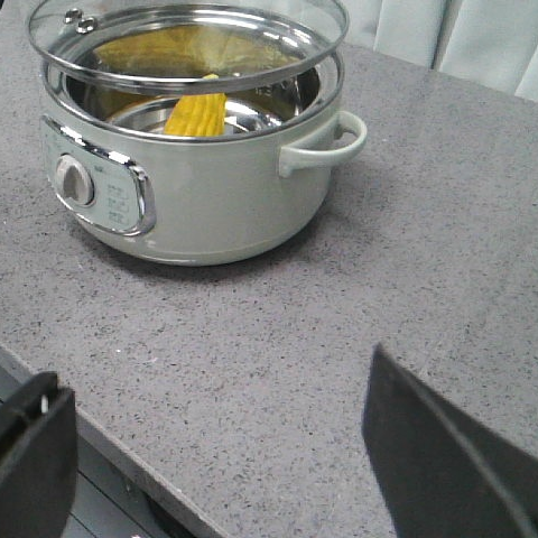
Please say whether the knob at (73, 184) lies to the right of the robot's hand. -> no
